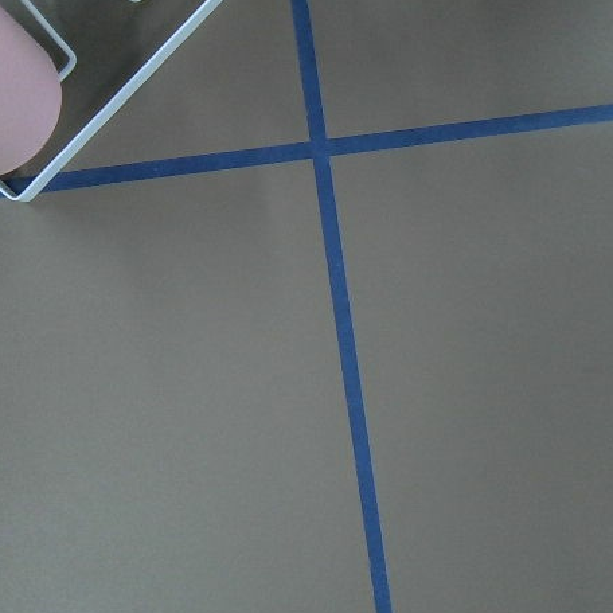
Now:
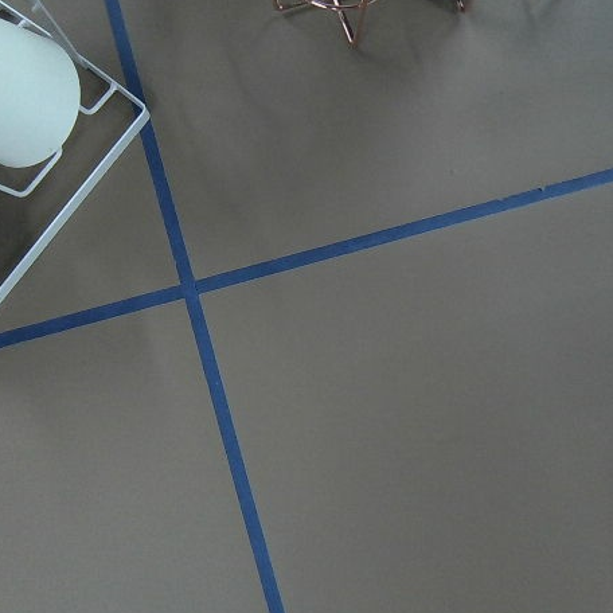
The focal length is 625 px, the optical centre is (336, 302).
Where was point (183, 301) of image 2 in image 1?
[310, 162]
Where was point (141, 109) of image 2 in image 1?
out of view
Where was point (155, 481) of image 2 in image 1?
[254, 365]
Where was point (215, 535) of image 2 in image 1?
[313, 433]
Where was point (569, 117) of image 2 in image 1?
out of view
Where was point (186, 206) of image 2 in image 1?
[328, 44]
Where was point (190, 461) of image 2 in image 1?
[295, 348]
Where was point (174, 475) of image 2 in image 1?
[276, 360]
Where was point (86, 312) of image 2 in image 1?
[196, 158]
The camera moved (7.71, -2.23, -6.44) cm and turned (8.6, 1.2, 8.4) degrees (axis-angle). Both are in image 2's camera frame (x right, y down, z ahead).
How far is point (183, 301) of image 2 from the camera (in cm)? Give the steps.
In image 1: (310, 162)
Lens distortion: small
Without the rotation = (310, 162) rotated by (-8.6, -1.2, -8.4) degrees = (285, 264)
Parallax in x = 285 − 183 = 102 px
Pixels from centre = 285 − 336 = -51 px
Depth = (focal length × move right − pixels from centre × move ahead) ÷ parallax = (625 × 7.71 − (-51) × (-6.44)) ÷ 102 = (4818.75 − 328.44) ÷ 102 = 4490.31 ÷ 102 = 44.0 cm
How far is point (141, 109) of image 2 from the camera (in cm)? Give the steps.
In image 1: out of view, so can't triangulate
Depth ≈ 44.5 cm
